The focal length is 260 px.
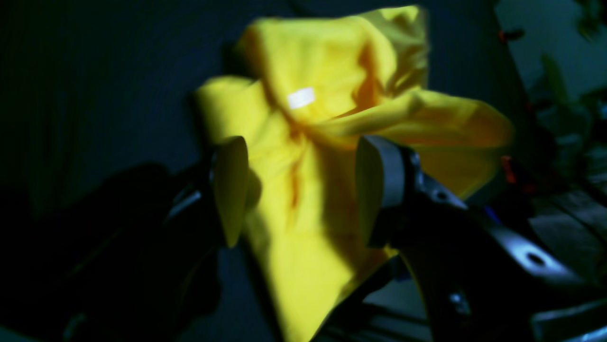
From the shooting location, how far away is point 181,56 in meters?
0.196

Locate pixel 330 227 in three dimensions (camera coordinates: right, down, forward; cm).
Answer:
(1.8, 4.3, 20.9)

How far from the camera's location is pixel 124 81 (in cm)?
17.4

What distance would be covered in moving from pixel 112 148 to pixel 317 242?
0.156m

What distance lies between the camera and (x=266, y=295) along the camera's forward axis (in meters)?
0.194

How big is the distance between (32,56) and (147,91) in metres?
0.062

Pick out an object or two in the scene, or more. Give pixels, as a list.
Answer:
- t-shirt (332, 71)

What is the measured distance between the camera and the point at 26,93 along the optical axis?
5.82 inches

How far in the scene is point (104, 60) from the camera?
0.170m

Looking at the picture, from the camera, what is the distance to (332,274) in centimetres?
20.4

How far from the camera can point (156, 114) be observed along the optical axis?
18.0 centimetres

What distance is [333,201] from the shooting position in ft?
0.690

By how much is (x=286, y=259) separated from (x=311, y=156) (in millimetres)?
81

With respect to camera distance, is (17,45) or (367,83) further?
(367,83)

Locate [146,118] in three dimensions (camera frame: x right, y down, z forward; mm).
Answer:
(-112, -38, 177)

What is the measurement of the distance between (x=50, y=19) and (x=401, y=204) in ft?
0.753

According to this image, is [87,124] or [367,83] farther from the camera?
[367,83]
